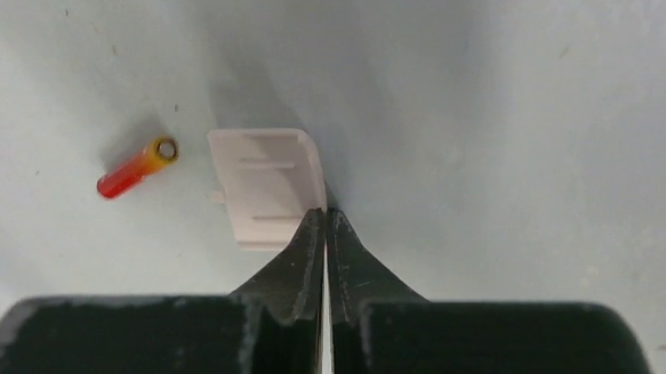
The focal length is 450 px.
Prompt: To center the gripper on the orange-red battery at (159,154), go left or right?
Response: left

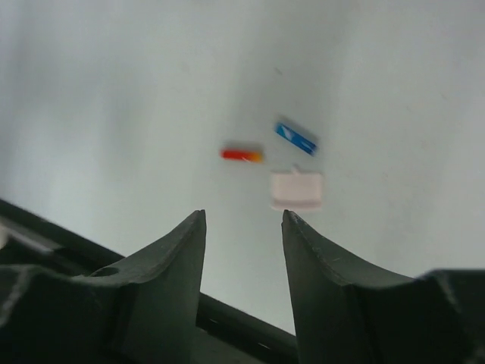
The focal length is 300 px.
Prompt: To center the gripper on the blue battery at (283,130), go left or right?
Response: right

